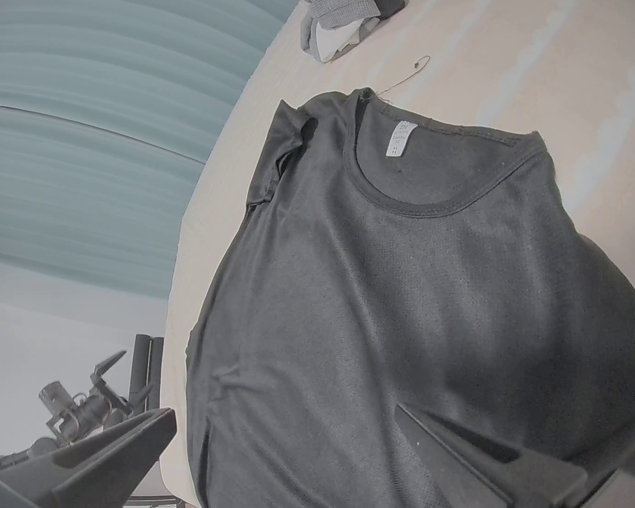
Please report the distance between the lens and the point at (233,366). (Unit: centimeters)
I'd say 27.7 centimeters.
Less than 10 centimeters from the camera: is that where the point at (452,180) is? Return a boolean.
false
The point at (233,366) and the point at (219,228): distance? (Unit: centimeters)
I'd say 33.4 centimeters.
